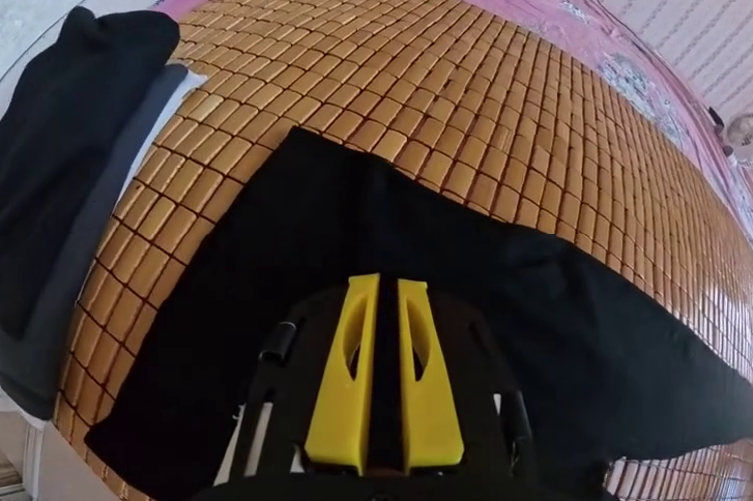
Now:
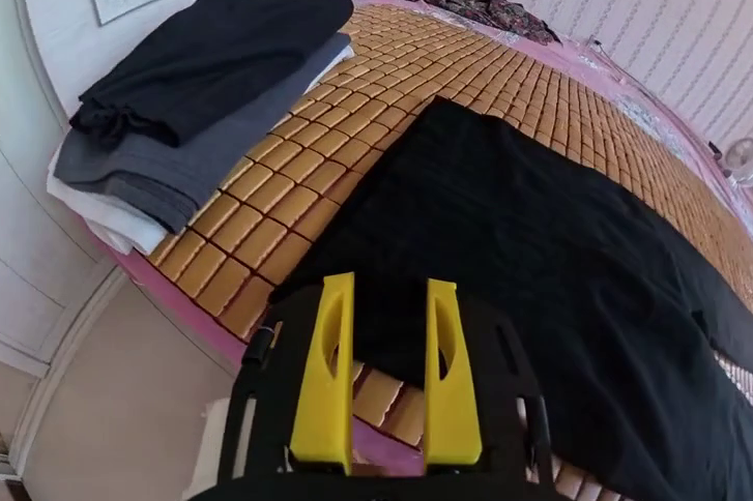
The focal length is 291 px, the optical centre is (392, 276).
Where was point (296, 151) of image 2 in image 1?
[120, 290]
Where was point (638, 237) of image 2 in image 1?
[570, 344]
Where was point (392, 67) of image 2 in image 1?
[256, 84]
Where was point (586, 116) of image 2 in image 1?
[550, 105]
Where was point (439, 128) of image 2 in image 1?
[279, 213]
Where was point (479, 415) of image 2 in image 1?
on the gripper
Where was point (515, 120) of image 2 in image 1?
[421, 147]
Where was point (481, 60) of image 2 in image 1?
[404, 32]
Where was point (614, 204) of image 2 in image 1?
[548, 291]
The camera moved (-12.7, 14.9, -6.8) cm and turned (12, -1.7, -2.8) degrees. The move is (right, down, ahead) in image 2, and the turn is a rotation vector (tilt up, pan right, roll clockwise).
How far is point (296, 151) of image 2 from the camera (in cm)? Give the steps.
Match in image 1: (120, 290)
Lens distortion: too large to triangulate
Depth ≈ 24.0 cm
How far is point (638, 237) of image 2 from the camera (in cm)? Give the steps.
Match in image 1: (570, 344)
Lens distortion: too large to triangulate
Depth ≈ 25.6 cm
